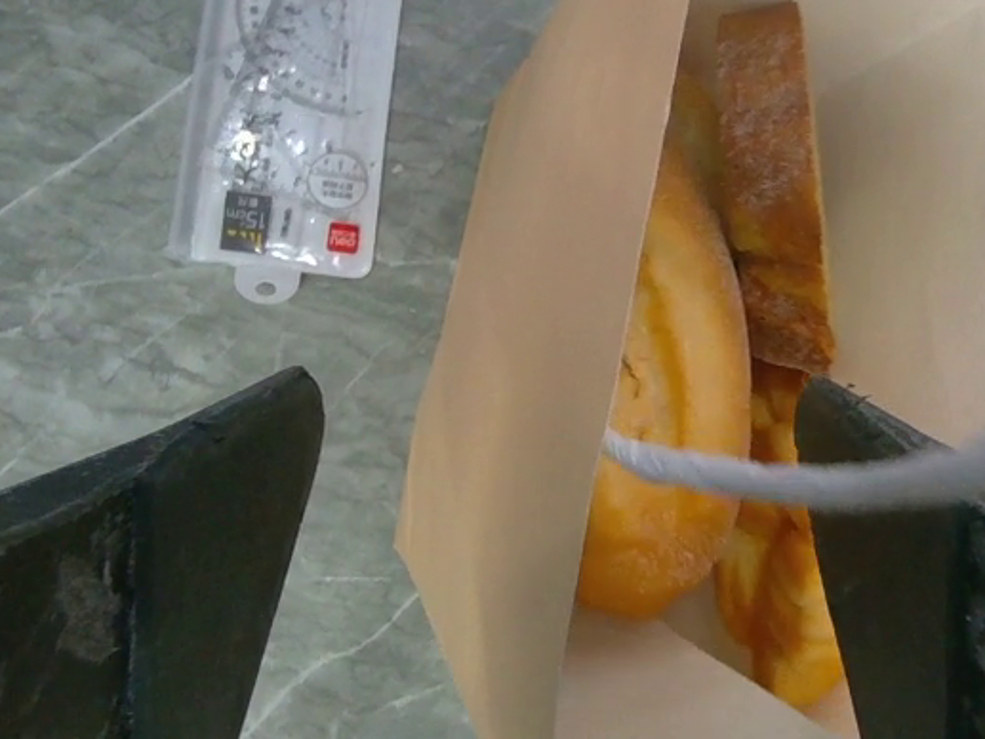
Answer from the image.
**Question:** quick depth q: does the protractor @ (x=288, y=75) need to go farther from the cam or closer to the cam to get to the brown crusty slice @ (x=776, y=189)?
**Answer:** closer

**Question:** To avoid the protractor @ (x=288, y=75), does the gripper go right or left?
**Answer:** right

**Question:** To put the protractor @ (x=288, y=75) at the brown crusty slice @ (x=776, y=189), which way in the frame must it move? Answer with up or down.
**Answer:** down

**Question:** Could you check if the protractor @ (x=288, y=75) is to the left or right of the brown crusty slice @ (x=776, y=189) in this image?
**Answer:** left

